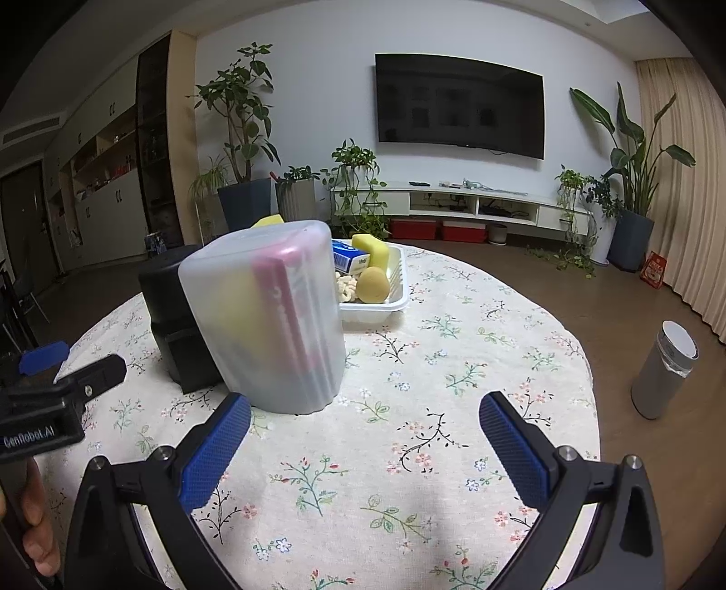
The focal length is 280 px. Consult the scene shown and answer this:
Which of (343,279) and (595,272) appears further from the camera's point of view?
(595,272)

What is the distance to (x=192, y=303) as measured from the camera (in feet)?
0.549

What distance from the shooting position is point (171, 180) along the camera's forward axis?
176.9 centimetres

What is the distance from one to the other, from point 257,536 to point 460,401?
17.5 centimetres

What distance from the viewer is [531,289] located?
1.330 meters

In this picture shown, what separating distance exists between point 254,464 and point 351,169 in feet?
6.200

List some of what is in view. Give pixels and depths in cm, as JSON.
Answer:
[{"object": "frosted container", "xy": [272, 313], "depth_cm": 16.0}, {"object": "yellow sponge", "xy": [375, 251], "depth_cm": 36.4}, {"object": "round table", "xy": [454, 363], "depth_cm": 24.2}, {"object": "round tan ball", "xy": [373, 285], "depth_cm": 31.7}, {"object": "white tray", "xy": [379, 309], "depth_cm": 27.5}]

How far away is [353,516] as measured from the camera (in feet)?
0.433

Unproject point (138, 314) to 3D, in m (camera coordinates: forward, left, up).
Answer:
(0.336, 0.357, 0.001)

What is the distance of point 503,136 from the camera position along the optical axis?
1.573 m

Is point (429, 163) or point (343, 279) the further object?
point (429, 163)

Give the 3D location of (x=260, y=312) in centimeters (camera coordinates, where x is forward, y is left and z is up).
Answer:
(16.0, 6.2, 0.2)

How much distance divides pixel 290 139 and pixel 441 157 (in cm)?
115.1

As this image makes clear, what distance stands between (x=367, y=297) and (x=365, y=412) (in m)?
0.150

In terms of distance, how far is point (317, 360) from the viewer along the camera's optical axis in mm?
187

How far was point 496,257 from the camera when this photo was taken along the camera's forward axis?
169.2 centimetres

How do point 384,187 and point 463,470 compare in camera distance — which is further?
point 384,187

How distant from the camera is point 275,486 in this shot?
148 millimetres
